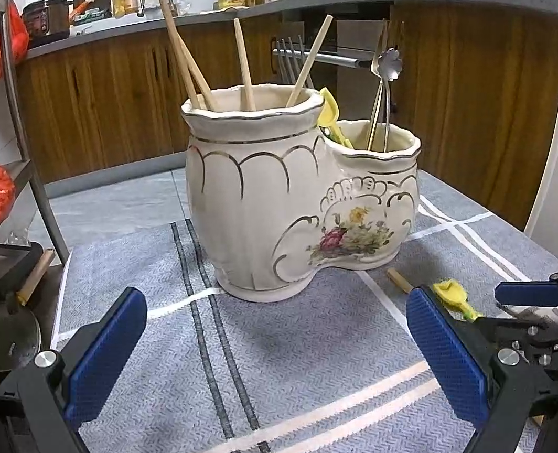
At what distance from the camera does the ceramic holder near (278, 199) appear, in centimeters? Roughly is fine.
17 centimeters
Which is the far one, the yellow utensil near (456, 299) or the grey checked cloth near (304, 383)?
The yellow utensil
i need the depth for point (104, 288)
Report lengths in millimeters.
228 millimeters
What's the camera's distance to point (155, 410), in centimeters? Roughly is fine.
15 centimeters
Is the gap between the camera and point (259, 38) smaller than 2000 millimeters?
Yes
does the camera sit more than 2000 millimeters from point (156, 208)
No
